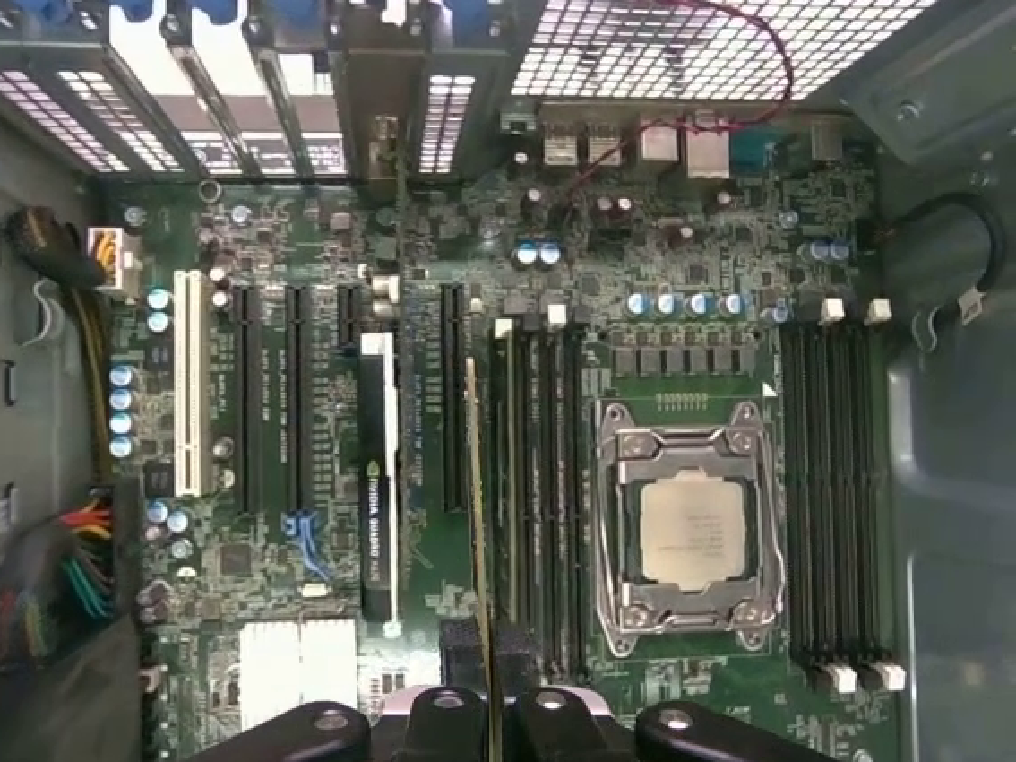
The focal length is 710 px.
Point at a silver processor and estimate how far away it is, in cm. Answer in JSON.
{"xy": [687, 531], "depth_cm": 28.5}
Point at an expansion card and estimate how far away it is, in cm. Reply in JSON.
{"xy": [378, 476], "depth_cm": 21.6}
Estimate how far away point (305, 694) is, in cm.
27.0
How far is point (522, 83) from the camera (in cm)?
24.8
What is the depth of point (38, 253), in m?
0.216
